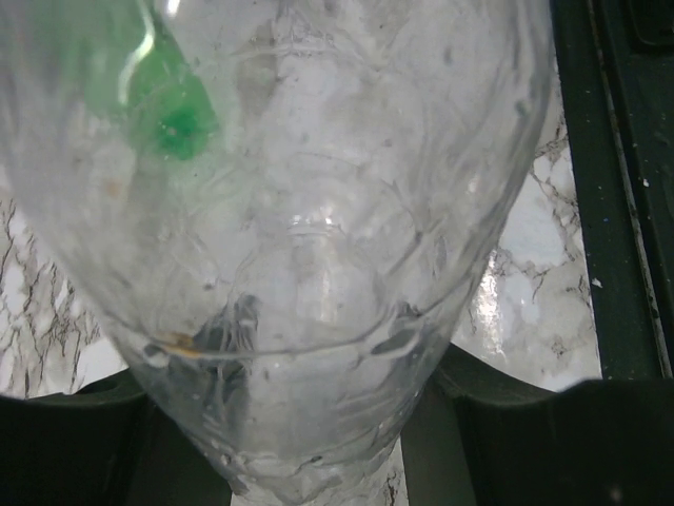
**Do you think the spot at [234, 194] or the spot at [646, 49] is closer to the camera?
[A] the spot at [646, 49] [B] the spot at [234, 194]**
B

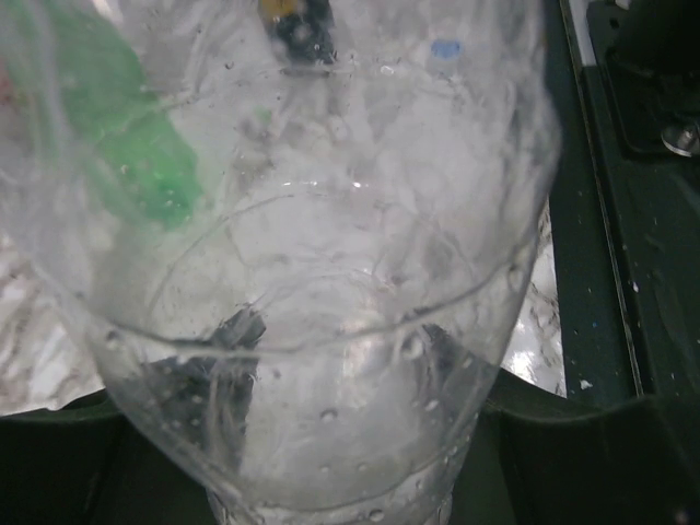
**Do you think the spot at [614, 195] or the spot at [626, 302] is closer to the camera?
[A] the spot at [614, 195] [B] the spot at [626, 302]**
B

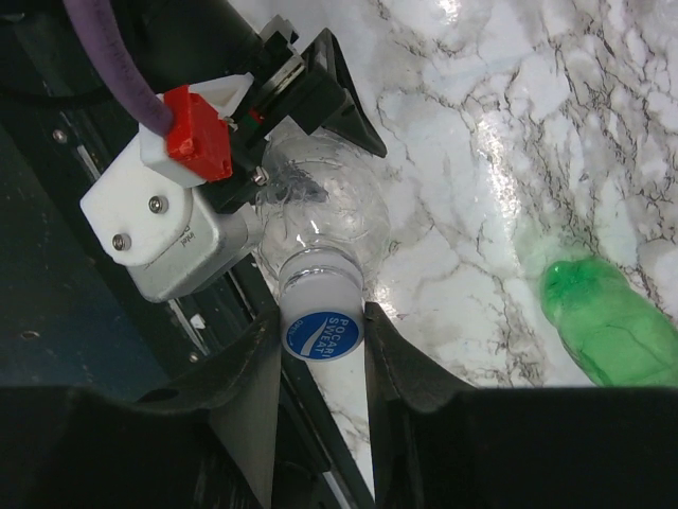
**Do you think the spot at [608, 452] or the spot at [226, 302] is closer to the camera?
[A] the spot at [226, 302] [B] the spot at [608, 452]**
B

